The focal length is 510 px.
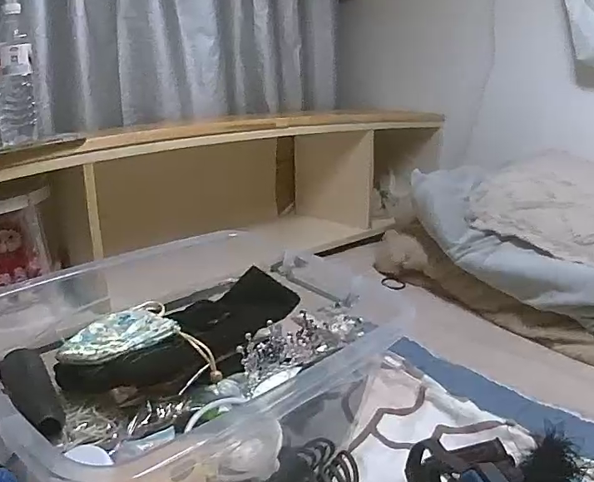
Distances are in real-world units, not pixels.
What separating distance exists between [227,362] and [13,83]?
532mm

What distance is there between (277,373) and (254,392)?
0.049 meters

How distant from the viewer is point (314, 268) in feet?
1.910

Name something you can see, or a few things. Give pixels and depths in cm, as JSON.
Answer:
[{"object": "bin", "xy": [389, 326], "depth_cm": 44.4}]

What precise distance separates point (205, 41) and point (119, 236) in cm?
50.8

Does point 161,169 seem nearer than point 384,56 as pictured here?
Yes

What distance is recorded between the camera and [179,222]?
1.155m

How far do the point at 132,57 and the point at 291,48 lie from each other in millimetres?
461

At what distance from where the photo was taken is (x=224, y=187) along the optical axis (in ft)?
4.045

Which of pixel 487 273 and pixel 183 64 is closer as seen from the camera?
pixel 487 273

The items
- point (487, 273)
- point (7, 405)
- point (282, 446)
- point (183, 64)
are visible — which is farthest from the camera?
point (183, 64)

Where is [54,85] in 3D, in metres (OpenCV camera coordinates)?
(-0.485, -0.339, 0.946)

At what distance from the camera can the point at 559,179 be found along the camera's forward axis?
0.928m

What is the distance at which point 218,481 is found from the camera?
34.8 cm

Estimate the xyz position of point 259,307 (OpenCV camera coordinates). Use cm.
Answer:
(-4.0, 7.3, 55.5)

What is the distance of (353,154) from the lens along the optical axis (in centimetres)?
123.0

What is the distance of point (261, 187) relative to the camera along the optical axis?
1325mm

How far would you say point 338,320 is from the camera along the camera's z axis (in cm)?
54.0
